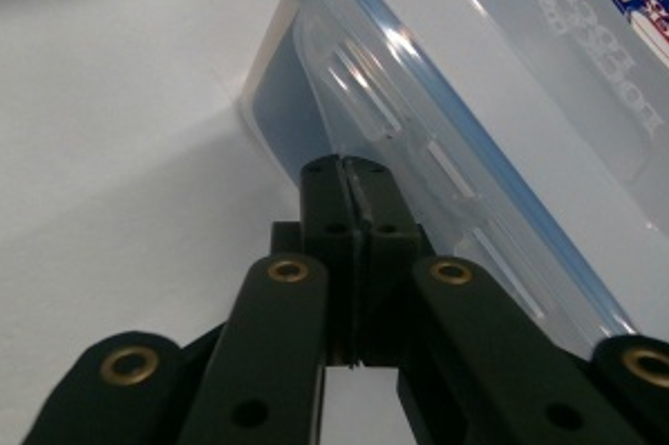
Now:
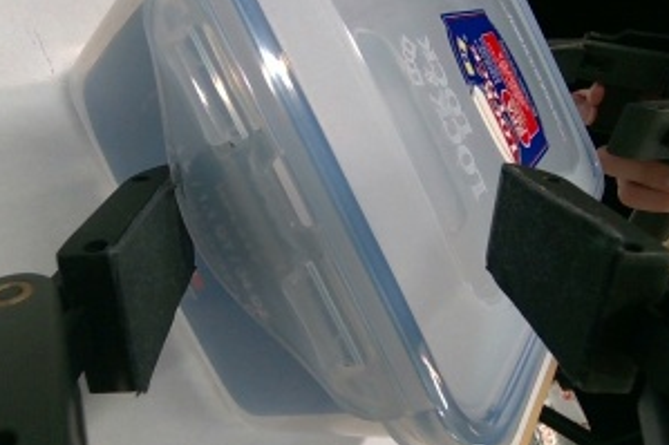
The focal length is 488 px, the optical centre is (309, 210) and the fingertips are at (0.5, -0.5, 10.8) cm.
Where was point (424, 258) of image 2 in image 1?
[595, 208]
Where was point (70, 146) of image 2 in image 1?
[253, 160]
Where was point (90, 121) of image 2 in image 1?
[264, 137]
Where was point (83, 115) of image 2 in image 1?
[257, 132]
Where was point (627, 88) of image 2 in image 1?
out of view
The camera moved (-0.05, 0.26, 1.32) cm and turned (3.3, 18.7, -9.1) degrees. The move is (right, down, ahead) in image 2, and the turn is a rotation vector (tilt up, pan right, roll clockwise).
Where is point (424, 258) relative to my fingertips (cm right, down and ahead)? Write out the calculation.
Same point in image 1: (595, 208)
Lens distortion: small, but the parallax is too slight for a reliable depth
Depth ~ 10.4 cm
Right of the camera = (x - centre x) * depth / focal length = (424 - 309) * 10.4 / 488 = 2.5 cm
Down from the camera = (y - centre y) * depth / focal length = (258 - 210) * 10.4 / 488 = 1.0 cm
From the fingertips = (right, down, depth) - fingertips = (2.5, 1.0, 10.4) - (0.5, -0.5, 10.8) = (2.0, 1.5, -0.4) cm
Between the fingers? maybe
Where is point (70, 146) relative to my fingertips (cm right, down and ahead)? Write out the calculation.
Same point in image 1: (253, 160)
Lens distortion: small, but the parallax is too slight for a reliable depth
Depth ~ 12.2 cm
Right of the camera = (x - centre x) * depth / focal length = (70 - 309) * 12.2 / 488 = -6.0 cm
Down from the camera = (y - centre y) * depth / focal length = (146 - 210) * 12.2 / 488 = -1.6 cm
From the fingertips = (right, down, depth) - fingertips = (-6.0, -1.6, 12.2) - (0.5, -0.5, 10.8) = (-6.5, -1.1, 1.4) cm
Between the fingers? no
